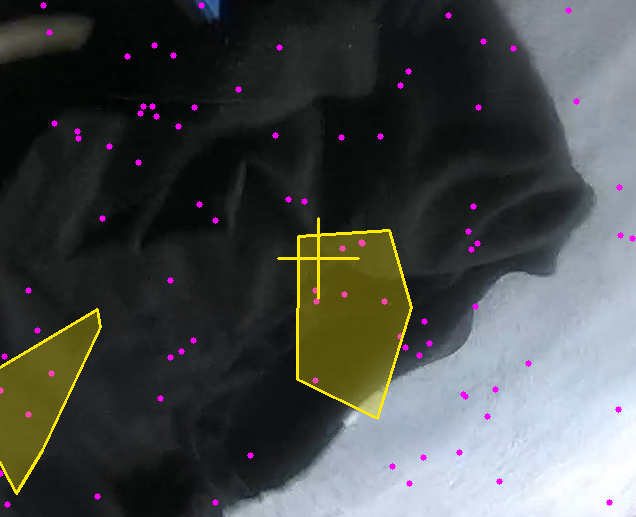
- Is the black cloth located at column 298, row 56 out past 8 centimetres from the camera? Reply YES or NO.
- YES
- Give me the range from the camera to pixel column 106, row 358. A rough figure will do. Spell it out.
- Twenty-six centimetres
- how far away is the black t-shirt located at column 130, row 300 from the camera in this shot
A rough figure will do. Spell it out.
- Twenty-four centimetres
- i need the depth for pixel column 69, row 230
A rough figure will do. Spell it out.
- Twenty centimetres
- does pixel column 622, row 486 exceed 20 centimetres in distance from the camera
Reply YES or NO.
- YES
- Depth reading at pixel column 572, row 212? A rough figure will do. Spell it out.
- Twenty-five centimetres
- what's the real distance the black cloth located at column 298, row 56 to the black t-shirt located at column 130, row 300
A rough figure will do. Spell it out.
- Twelve centimetres
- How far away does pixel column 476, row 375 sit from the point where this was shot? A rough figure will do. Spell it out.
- Thirty-four centimetres
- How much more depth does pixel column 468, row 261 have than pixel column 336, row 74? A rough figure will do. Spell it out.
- Eight centimetres
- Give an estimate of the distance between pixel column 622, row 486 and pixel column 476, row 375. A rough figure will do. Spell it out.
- Twenty-nine centimetres
